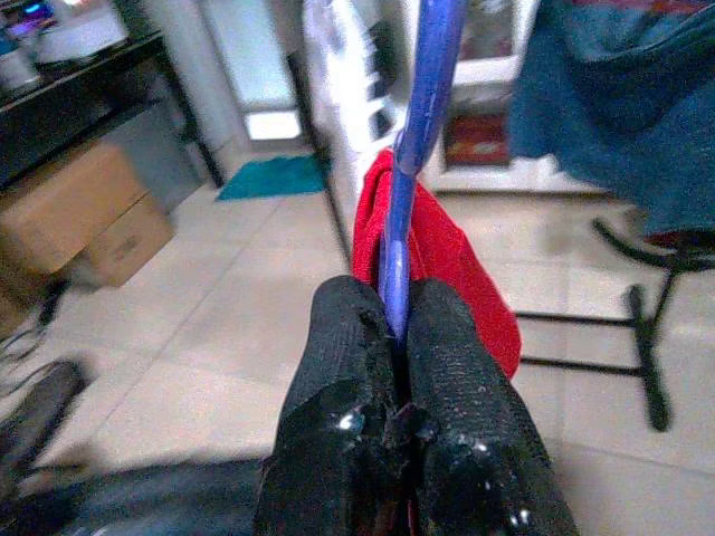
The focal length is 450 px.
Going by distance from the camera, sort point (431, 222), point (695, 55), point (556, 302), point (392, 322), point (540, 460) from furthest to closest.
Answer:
point (556, 302) → point (695, 55) → point (431, 222) → point (392, 322) → point (540, 460)

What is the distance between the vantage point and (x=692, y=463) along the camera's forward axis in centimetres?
77.1

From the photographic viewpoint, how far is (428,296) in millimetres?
79

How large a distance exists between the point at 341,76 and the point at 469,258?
0.602m

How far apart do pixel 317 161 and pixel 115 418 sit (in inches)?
30.76

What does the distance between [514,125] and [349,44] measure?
1.108 ft

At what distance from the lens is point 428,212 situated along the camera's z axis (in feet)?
0.409

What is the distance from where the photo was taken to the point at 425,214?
124mm

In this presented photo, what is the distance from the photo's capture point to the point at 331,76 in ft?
2.365

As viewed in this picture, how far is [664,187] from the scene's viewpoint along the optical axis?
2.028ft

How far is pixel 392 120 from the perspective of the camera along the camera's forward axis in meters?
0.665

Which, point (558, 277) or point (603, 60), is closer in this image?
point (603, 60)

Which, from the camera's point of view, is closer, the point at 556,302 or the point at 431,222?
the point at 431,222

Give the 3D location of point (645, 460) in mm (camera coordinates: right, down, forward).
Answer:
(497, 344, 783)

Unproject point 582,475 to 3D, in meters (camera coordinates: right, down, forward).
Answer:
(0.391, 0.371, 0.786)

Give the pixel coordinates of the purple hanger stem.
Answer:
(419, 135)

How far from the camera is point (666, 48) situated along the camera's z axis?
1.704ft

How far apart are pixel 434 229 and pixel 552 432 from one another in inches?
33.63
